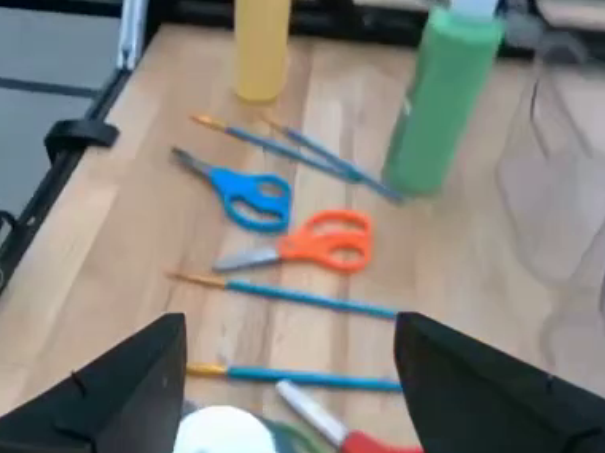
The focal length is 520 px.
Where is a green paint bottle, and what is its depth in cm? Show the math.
Location: (462, 37)
Opposite edges: (415, 68), (480, 91)
Size in pixels = √((480 - 415)² + (91 - 68)²) = 69 px
Physical size ≈ 4.7 cm
Distance from the camera = focal length × physical size / size in pixels = 520 × 4.7 / 69 = 35.4 cm
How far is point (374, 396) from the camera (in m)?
0.301
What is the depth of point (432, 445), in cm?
9.0
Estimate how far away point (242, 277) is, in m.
0.359
